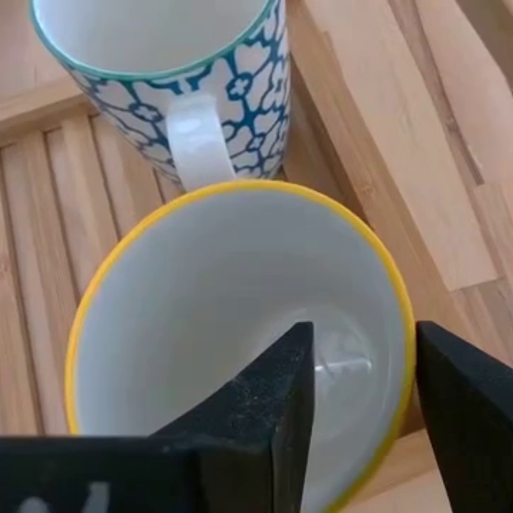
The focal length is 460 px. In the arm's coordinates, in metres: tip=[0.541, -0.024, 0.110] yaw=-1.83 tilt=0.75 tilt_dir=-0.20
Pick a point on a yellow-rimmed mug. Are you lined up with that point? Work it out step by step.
Yellow-rimmed mug: pixel (230, 328)
Going straight down, the gripper lands at: (369, 339)
Gap right in the picture ≈ -0.040 m
Gap up in the picture ≈ 0.009 m
Picture right, in the arm's axes = (cos(yaw), sin(yaw)) = (cos(-1.83), sin(-1.83)) = (-0.256, -0.967)
Picture up, in the arm's axes = (-sin(yaw), cos(yaw)) = (0.967, -0.256)
Move = gap right · picture right + gap up · picture up = -0.040 · (-0.256, -0.967) + 0.009 · (0.967, -0.256) = (0.019, 0.036) m
Target = tip + move = (0.541, -0.024) + (0.019, 0.036) = (0.560, 0.012) m
Length of the move = √(0.019² + 0.036²) = 0.041 m
Lined up (within 0.02 m)? 0.041 ≥ 0.02, so no
